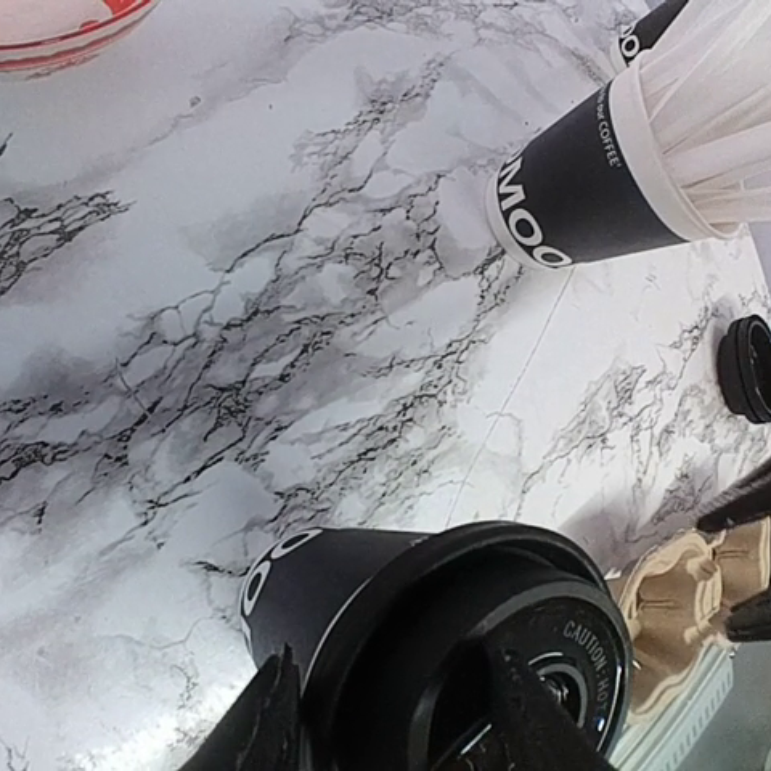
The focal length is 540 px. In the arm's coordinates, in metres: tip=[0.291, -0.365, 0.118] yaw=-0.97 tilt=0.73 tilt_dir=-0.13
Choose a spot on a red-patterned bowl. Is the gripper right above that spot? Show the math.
Red-patterned bowl: at (42, 31)
Going straight down, the gripper lands at: (394, 678)
Gap right in the picture ≈ -0.097 m
Gap up in the picture ≈ 0.202 m
Picture right, in the arm's axes = (cos(yaw), sin(yaw)) = (cos(-0.97), sin(-0.97)) = (0.565, -0.825)
Picture up, in the arm's axes = (-sin(yaw), cos(yaw)) = (0.825, 0.565)
Move = gap right × picture right + gap up × picture up = -0.097 × (0.565, -0.825) + 0.202 × (0.825, 0.565) = (0.112, 0.194) m
Target = tip + move = (0.291, -0.365) + (0.112, 0.194) = (0.403, -0.171) m
Length of the move = √(0.112² + 0.194²) = 0.224 m
Lined up (within 0.02 m)? 0.224 ≥ 0.02, so no
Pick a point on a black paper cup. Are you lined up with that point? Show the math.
Black paper cup: at (588, 193)
Going straight down, the gripper lands at: (394, 678)
Gap right in the picture ≈ 0.124 m
Gap up in the picture ≈ 0.147 m
Picture right, in the arm's axes = (cos(yaw), sin(yaw)) = (cos(-0.97), sin(-0.97)) = (0.565, -0.825)
Picture up, in the arm's axes = (-sin(yaw), cos(yaw)) = (0.825, 0.565)
Move = gap right × picture right + gap up × picture up = 0.124 × (0.565, -0.825) + 0.147 × (0.825, 0.565) = (0.191, -0.019) m
Target = tip + move = (0.291, -0.365) + (0.191, -0.019) = (0.482, -0.384) m
Length of the move = √(0.191² + (-0.019)²) = 0.192 m
Lined up (within 0.02 m)? 0.192 ≥ 0.02, so no
